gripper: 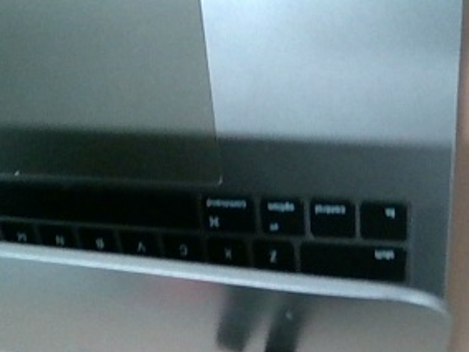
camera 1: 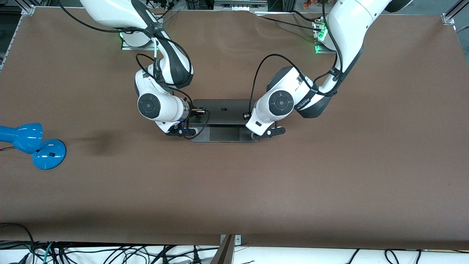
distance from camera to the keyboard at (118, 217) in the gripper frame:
26.4 cm
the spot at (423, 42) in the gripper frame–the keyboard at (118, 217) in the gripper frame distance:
13.9 cm
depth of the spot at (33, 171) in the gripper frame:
26.7 cm
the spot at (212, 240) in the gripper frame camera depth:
25.5 cm
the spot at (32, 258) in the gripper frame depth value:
15.7 cm
